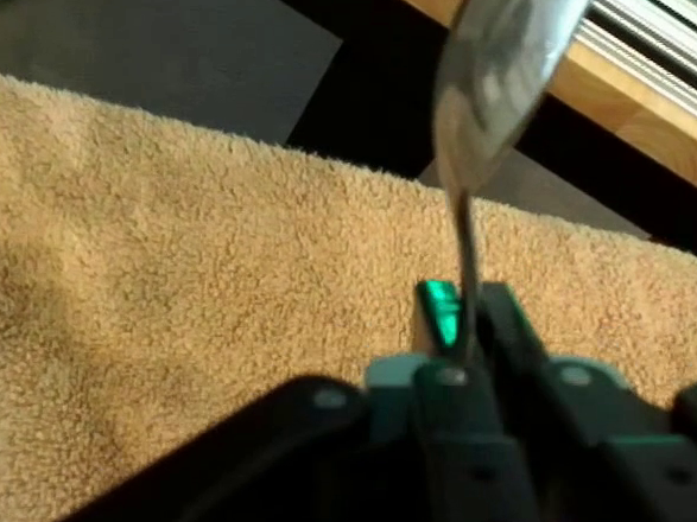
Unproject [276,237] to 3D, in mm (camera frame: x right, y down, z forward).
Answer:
(-28, -9, 330)

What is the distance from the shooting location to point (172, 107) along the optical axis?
1273mm

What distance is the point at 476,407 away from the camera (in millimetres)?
121

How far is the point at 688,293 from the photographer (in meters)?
0.40

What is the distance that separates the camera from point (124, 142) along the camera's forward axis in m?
0.32

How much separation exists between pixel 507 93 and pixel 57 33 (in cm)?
125.2

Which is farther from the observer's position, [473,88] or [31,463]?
[31,463]

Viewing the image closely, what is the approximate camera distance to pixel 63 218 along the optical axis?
11.73 inches

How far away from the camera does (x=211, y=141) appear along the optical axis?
1.108ft

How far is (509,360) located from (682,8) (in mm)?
440

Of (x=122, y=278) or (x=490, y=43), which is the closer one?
(x=490, y=43)

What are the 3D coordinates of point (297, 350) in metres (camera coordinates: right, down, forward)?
(-0.018, 0.032, 0.311)

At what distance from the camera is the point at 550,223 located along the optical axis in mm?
393

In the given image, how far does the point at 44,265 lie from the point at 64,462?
6.8 cm

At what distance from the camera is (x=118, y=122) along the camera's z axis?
32.4 cm

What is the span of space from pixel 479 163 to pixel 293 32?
52.82 inches

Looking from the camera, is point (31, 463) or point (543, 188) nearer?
point (31, 463)

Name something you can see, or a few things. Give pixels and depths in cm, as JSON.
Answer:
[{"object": "silver spoon", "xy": [526, 30], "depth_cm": 12.9}]
